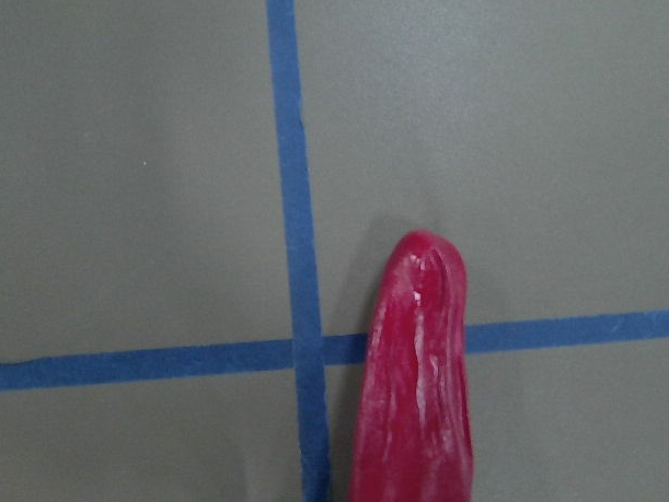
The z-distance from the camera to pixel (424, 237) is 16.1cm.
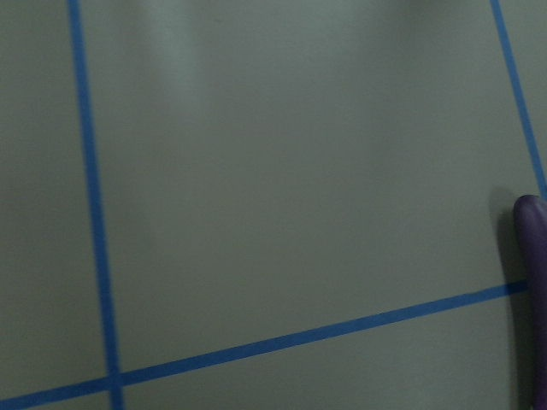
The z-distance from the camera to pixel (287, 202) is 30.7cm.
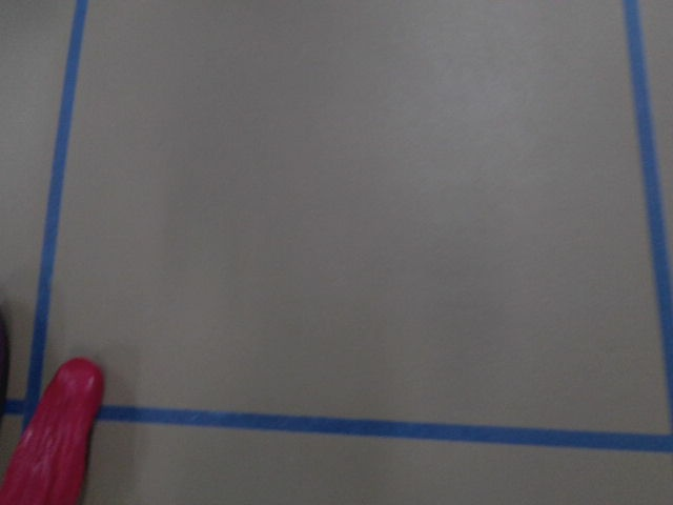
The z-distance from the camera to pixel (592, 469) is 27.7cm.
